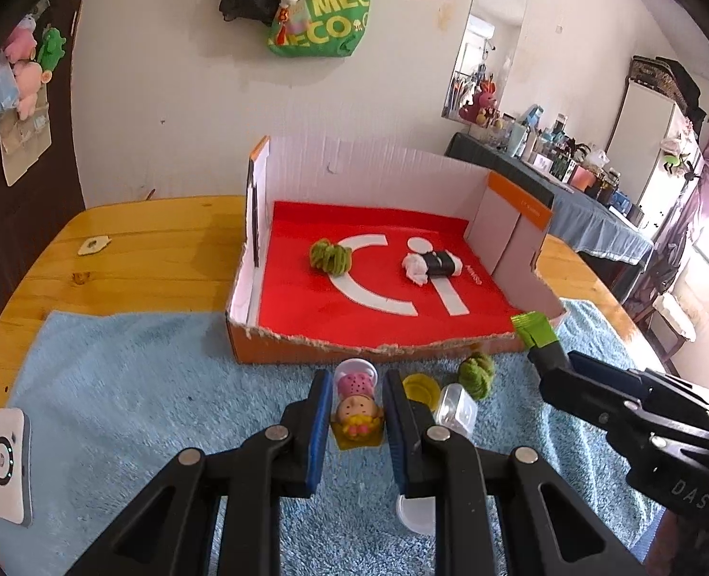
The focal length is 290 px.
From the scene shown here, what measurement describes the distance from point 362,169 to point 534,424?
306 mm

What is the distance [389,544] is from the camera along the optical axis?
11.4 centimetres

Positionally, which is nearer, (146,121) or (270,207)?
(270,207)

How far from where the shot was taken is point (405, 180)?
1.086ft

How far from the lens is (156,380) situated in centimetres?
16.4

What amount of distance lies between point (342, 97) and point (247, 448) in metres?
1.268

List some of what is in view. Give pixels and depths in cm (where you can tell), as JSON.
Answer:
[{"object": "clear lidded tub", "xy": [457, 410]}, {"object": "cluttered counter", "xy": [571, 174], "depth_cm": 106.8}, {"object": "black band", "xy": [430, 265]}, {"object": "torn cardboard box", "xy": [371, 183], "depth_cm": 32.9}, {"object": "green scrunchie", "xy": [330, 258], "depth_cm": 26.8}, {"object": "yellow lid", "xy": [421, 389], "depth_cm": 19.1}]

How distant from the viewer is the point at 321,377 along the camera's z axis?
4.28 inches

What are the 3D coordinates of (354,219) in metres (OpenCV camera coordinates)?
(0.000, -0.084, 0.350)

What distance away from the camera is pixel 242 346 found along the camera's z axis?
0.572ft

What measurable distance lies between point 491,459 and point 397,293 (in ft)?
0.699

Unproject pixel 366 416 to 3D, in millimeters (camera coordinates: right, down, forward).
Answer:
(5, 47, 100)

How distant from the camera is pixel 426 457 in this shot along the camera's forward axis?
0.069 metres

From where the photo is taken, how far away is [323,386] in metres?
0.103

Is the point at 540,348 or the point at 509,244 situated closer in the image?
the point at 540,348

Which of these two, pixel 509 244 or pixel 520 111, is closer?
pixel 509 244

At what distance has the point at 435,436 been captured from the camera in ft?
0.240

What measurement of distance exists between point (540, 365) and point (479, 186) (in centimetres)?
28.1
